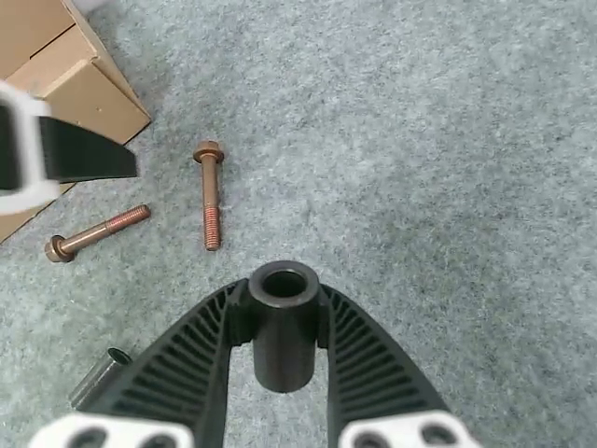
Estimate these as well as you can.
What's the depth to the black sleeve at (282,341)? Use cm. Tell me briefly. Approximately 12.0 cm.
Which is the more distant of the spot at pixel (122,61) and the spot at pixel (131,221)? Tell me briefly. Looks like the spot at pixel (122,61).
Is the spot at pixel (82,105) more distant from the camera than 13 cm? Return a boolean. True
